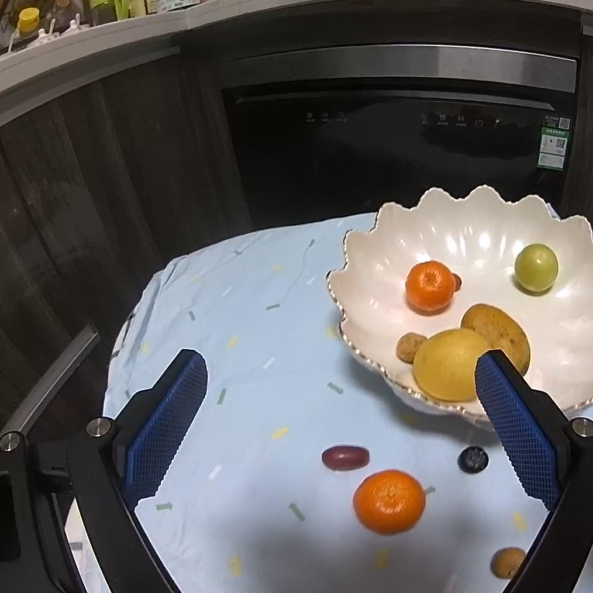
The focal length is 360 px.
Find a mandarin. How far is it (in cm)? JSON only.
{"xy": [428, 287], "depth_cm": 31.7}
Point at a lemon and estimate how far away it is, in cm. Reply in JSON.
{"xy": [448, 364], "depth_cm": 22.8}
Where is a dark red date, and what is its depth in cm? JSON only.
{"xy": [344, 458], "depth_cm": 22.3}
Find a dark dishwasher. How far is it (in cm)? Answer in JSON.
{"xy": [404, 150], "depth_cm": 54.8}
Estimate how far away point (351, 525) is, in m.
0.190
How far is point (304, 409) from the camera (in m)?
0.269
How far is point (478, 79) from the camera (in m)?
0.438
